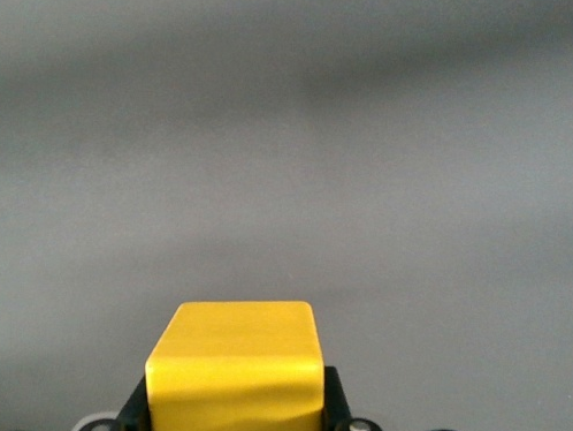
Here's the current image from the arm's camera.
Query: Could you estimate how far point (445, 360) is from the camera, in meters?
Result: 0.41
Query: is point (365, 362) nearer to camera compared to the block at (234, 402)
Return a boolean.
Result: False
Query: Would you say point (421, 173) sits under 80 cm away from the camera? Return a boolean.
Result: True
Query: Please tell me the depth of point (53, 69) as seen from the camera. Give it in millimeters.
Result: 394
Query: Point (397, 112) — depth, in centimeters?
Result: 38
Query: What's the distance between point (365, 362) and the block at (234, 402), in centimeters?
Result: 33
